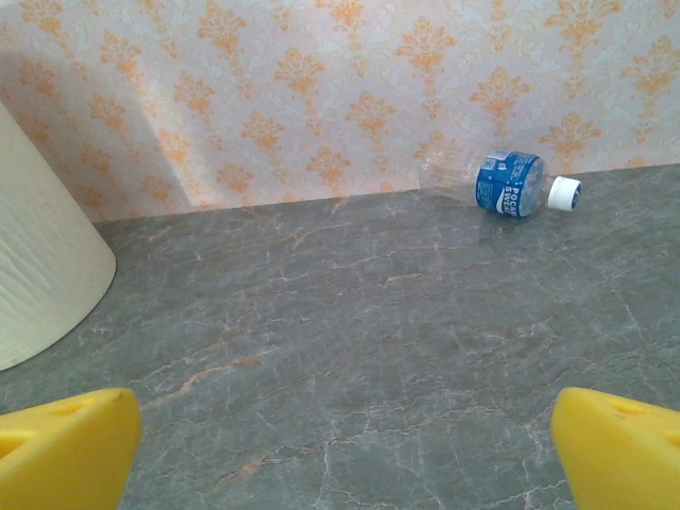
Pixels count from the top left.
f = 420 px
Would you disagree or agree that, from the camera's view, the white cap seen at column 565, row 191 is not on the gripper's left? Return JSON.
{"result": "agree"}

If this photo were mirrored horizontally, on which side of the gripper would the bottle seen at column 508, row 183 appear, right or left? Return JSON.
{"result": "left"}

